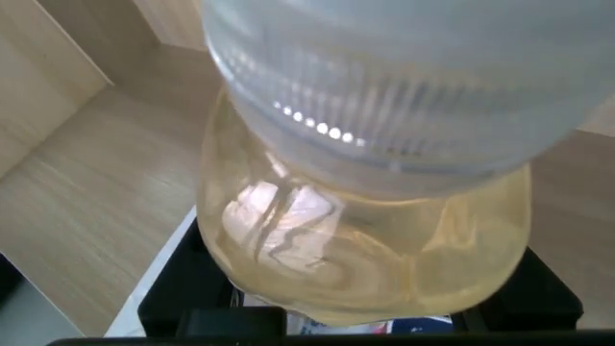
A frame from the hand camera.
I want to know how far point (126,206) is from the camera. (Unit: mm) 451
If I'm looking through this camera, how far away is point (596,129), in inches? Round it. 14
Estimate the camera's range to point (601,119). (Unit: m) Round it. 0.34
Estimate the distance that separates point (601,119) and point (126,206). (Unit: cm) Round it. 60
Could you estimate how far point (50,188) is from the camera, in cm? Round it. 51
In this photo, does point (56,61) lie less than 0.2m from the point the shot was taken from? no
